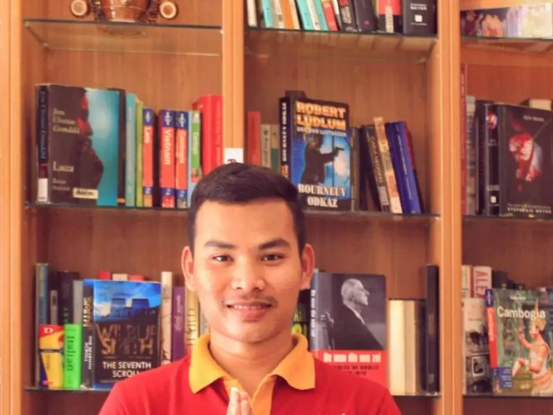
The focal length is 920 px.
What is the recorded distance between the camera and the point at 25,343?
236 cm

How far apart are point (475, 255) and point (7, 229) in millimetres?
1353

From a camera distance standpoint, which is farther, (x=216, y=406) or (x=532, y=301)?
(x=532, y=301)

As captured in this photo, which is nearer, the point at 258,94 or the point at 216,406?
the point at 216,406

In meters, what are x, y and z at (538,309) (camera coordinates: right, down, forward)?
(0.71, 0.28, 2.56)

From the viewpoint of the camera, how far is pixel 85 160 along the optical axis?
2.45m

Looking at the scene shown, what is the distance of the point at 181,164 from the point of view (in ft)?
8.26

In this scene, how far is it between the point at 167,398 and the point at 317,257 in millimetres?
1227

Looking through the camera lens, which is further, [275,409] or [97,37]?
[97,37]

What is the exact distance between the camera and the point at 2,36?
2425 millimetres

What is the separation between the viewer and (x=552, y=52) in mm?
2765

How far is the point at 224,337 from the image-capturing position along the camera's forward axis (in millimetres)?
1551

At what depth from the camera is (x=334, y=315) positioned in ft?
8.13

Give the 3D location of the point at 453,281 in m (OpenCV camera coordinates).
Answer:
(0.47, 0.20, 2.48)

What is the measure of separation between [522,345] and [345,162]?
2.27 feet

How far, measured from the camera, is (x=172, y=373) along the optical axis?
1.58 m

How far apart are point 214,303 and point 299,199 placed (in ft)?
0.87

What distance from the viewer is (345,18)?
2590 millimetres

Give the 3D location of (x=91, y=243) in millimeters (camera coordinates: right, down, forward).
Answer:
(-538, 103, 2662)

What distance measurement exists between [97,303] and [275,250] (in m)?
1.02

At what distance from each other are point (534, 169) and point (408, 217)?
0.37 metres
